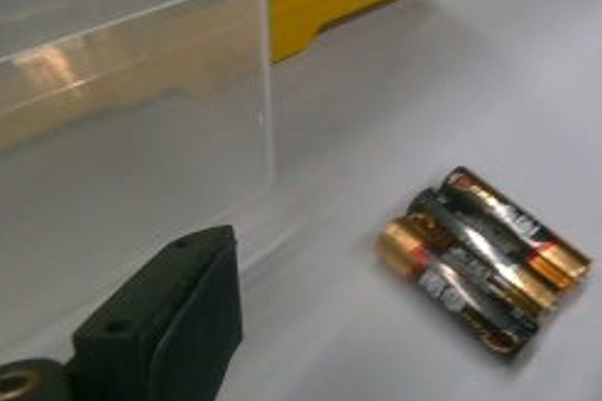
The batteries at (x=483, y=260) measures 5.0 cm across.
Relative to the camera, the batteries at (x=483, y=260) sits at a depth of 15.0 cm.
